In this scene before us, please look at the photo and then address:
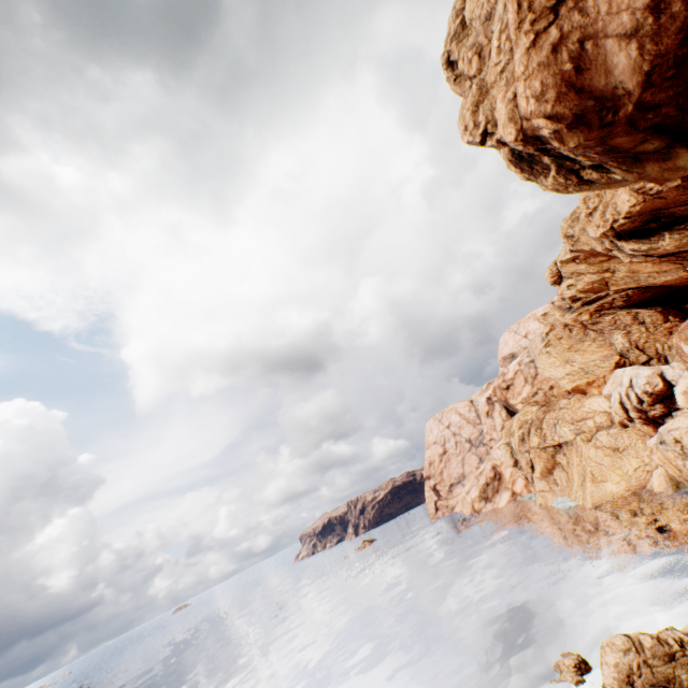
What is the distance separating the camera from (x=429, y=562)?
60.0 meters

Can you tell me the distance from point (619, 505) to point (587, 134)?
4807cm

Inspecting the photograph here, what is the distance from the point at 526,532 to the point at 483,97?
55529mm

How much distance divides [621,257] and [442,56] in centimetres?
2808

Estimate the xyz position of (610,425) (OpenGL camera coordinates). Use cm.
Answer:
(4138, -1262, -5350)

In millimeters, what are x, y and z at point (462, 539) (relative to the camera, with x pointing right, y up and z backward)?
(22143, -36371, -64125)

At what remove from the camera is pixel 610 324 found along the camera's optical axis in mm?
49844

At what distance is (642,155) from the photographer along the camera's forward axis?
47.5 ft

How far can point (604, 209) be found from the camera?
32406 millimetres

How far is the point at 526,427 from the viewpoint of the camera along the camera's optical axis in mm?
67125

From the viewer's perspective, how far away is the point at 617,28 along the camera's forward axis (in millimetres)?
11172

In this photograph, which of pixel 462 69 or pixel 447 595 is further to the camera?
pixel 447 595

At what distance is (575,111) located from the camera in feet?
42.3

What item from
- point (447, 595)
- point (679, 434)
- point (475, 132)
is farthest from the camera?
point (447, 595)

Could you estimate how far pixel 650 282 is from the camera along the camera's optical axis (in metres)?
42.1

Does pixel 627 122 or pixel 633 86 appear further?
pixel 627 122

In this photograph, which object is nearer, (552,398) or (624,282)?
(624,282)

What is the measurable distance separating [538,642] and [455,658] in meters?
7.36

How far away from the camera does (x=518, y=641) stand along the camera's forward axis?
2705cm

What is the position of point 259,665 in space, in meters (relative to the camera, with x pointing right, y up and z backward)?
(-12.66, -48.29, -51.59)

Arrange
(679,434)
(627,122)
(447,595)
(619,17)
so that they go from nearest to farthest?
(619,17)
(627,122)
(679,434)
(447,595)

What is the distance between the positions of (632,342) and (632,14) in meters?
50.8

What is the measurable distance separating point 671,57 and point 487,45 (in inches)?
358
